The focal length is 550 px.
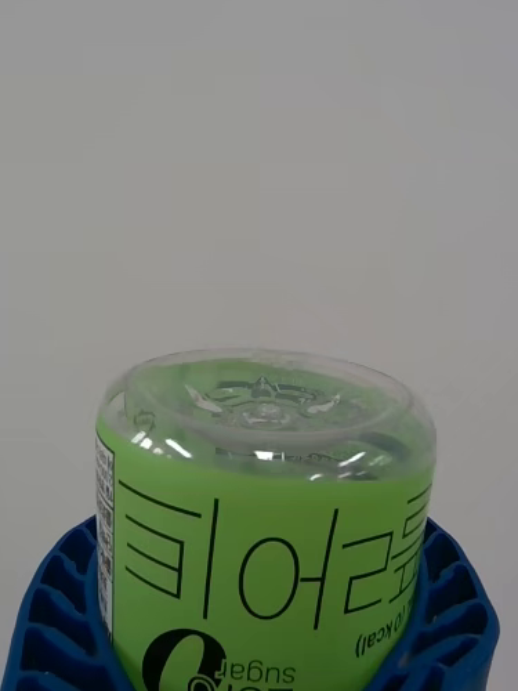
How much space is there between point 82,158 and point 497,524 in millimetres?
275

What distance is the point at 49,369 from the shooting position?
0.872 feet

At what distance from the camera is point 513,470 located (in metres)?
0.27

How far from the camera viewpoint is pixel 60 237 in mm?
261

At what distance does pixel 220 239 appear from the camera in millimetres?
262

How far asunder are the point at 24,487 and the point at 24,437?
2.6 centimetres

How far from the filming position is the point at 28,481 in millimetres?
271

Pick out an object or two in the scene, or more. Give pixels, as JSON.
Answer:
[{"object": "bottle", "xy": [265, 518]}]

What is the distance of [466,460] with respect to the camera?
0.27 m

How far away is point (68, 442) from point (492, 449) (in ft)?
0.69

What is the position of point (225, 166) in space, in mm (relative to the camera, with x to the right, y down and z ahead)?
(-16, -87, 263)

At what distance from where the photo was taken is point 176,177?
26.3 cm

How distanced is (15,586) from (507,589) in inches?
10.10

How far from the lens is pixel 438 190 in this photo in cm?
26.0

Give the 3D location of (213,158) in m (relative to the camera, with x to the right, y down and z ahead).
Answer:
(-0.022, -0.091, 0.263)
